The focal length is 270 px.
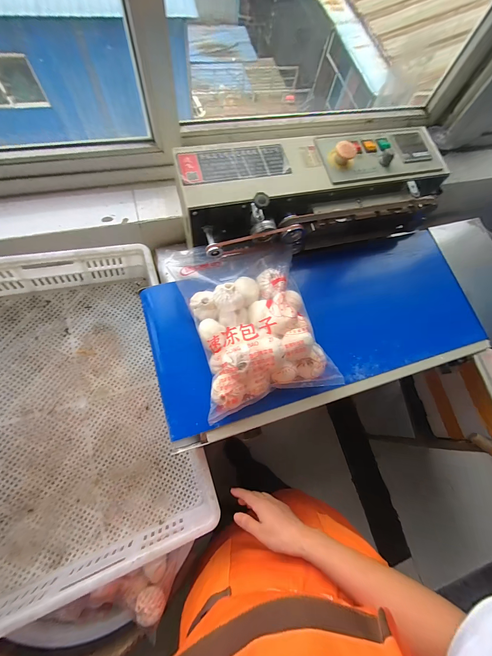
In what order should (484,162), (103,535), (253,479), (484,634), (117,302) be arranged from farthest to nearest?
(253,479) → (484,162) → (117,302) → (103,535) → (484,634)

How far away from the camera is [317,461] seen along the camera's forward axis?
1.18m

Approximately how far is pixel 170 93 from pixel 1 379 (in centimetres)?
65.2

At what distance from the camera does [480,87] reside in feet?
2.17

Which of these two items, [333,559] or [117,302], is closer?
[333,559]

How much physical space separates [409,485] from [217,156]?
60.41 inches

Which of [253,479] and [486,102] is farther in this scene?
[253,479]

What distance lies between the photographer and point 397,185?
1.701ft

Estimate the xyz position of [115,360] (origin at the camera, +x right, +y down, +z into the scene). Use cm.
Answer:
(-29.4, 7.4, 60.2)

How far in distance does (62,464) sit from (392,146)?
882 mm

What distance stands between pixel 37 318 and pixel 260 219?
526 mm

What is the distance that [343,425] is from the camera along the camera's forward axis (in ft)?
4.60

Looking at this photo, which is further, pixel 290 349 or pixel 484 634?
pixel 290 349

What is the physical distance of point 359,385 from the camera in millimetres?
516

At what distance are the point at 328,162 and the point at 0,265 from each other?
647 mm

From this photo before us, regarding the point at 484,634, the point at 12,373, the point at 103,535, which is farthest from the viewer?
the point at 12,373

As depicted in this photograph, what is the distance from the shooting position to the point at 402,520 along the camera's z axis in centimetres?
120.4

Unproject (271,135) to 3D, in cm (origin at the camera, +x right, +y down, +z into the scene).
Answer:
(6.7, -49.6, 69.5)

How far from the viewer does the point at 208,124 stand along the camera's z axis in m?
0.65

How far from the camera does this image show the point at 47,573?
17.42 inches

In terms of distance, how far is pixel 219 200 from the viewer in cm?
45.3

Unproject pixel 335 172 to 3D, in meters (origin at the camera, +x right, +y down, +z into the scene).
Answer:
(0.165, -0.285, 0.493)

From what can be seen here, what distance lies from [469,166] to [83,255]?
1.12 meters
